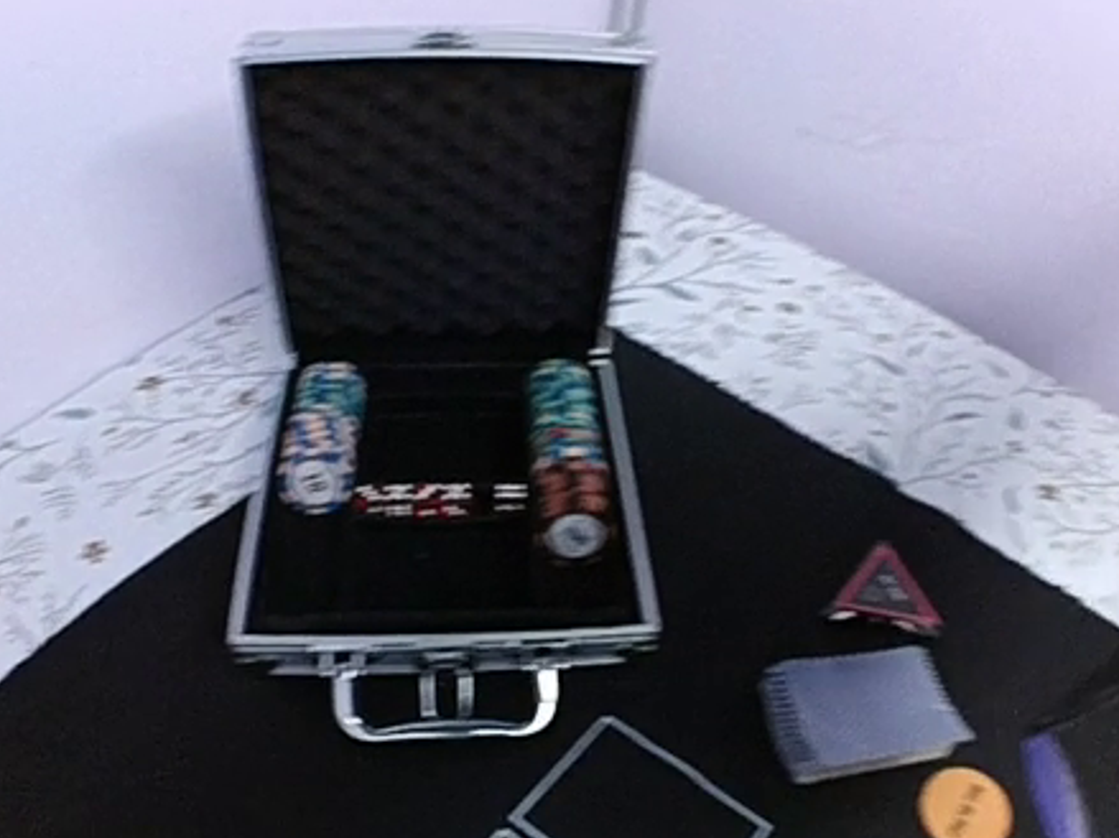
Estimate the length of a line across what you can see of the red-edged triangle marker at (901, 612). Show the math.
Physical size ≈ 5.7 cm
Edge pixels: (851, 575), (930, 635)
Apparent size = √((930 − 851)² + (635 − 575)²) = 99 px
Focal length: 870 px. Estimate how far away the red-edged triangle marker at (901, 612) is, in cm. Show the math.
Depth = focal length × physical size ÷ apparent size = 870 × 5.7 ÷ 99 = 50.1 cm
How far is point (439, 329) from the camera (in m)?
0.520
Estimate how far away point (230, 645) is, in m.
0.374
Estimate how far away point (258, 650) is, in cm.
37.7
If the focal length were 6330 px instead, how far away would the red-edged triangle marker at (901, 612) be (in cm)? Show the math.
Depth = focal length × physical size ÷ apparent size = 6330 × 5.7 ÷ 99 = 364.5 cm
